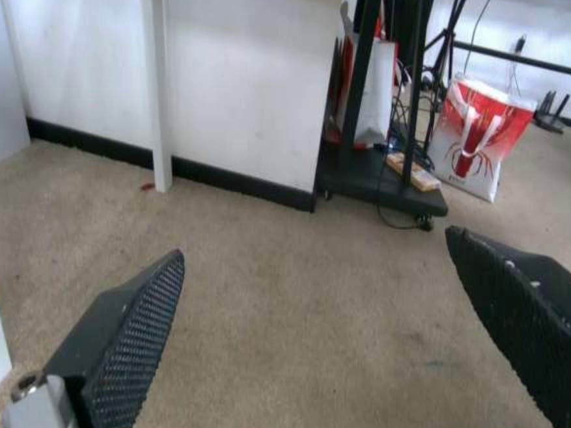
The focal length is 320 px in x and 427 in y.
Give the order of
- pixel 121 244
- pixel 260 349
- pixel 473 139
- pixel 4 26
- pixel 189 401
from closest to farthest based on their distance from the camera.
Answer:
1. pixel 189 401
2. pixel 260 349
3. pixel 121 244
4. pixel 4 26
5. pixel 473 139

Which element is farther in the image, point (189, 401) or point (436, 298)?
point (436, 298)

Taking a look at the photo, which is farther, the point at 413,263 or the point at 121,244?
the point at 413,263

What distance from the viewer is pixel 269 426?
47.3 centimetres

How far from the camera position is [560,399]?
2.72 inches

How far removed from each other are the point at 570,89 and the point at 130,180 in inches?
124.47

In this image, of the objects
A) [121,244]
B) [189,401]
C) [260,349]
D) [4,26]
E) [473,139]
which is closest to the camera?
[189,401]

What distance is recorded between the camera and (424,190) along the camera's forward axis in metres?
0.977

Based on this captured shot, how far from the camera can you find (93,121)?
931mm

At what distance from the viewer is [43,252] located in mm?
655

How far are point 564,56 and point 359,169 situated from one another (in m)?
2.471

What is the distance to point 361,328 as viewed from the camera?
0.645m

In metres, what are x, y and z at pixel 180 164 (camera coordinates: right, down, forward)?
(-0.307, -0.106, 0.931)

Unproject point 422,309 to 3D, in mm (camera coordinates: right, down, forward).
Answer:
(312, 164, 717)

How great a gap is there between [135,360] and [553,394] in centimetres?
10.1

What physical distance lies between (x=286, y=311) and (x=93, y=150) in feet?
2.380

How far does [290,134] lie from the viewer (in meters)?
0.860

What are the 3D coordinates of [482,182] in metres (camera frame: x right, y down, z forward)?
(0.750, -0.089, 1.201)

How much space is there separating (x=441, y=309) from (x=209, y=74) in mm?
718

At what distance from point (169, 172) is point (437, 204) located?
30.67 inches

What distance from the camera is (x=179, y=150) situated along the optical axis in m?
0.924

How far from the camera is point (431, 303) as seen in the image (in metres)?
0.738
